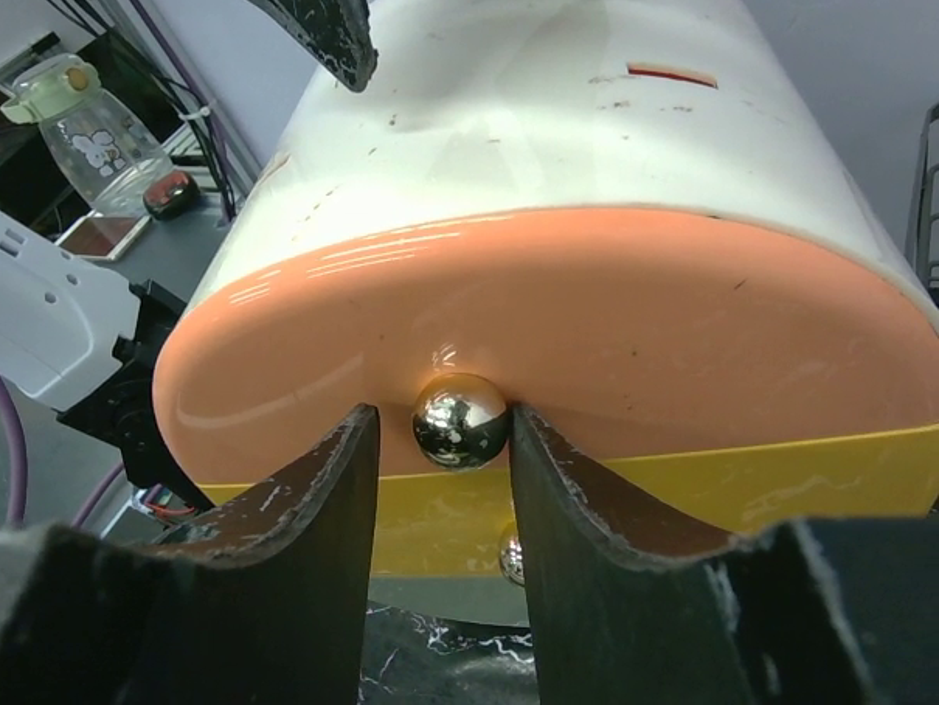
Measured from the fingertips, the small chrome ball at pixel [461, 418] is 2 centimeters away.
